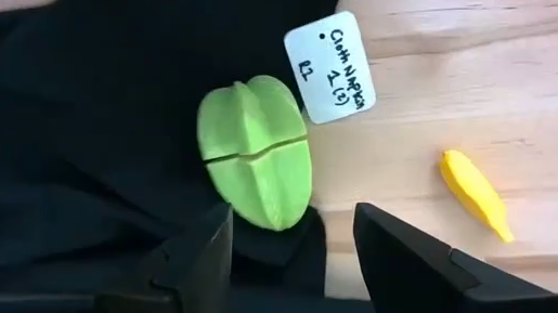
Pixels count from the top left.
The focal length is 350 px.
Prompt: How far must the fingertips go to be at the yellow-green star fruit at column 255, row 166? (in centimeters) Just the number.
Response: 5

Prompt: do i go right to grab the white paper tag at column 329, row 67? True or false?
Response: True

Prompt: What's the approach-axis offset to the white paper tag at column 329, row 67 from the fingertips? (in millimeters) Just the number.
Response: 84

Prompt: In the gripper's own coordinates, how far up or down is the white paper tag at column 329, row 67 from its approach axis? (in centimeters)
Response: up by 4

